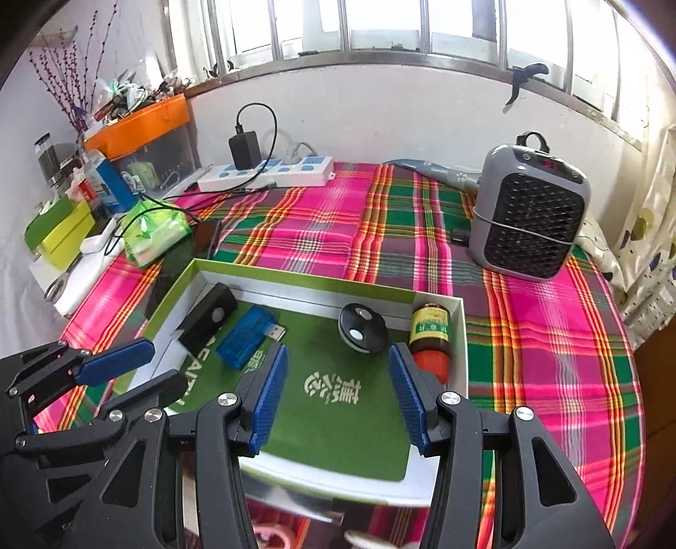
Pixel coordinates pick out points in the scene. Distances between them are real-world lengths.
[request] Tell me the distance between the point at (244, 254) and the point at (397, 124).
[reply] 0.35 metres
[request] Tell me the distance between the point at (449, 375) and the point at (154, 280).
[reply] 0.34 metres
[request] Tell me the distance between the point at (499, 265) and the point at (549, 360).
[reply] 0.11 metres
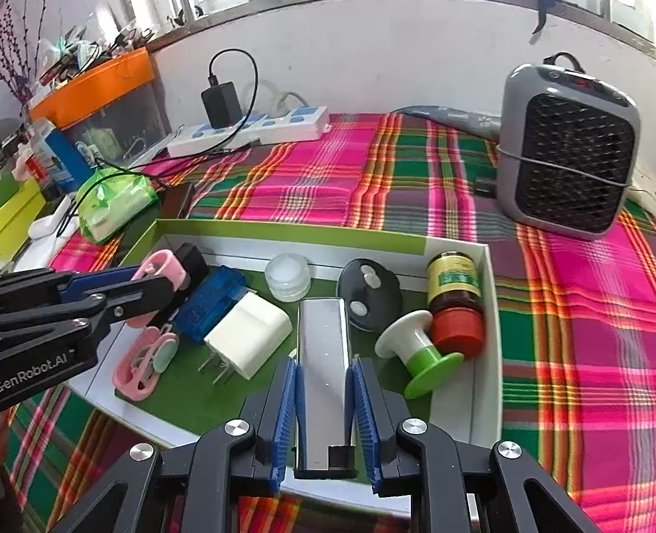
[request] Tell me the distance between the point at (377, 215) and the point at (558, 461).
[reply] 0.22 metres
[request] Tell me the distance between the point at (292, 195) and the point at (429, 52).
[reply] 0.31 metres
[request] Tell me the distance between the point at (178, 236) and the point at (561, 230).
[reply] 0.31 metres
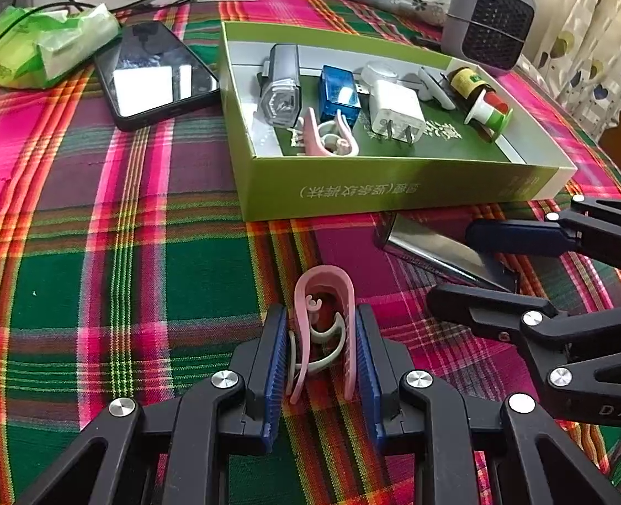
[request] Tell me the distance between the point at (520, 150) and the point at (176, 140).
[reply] 0.27 metres
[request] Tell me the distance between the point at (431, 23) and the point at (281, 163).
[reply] 0.49 metres
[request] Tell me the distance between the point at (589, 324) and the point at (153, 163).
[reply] 0.21 metres
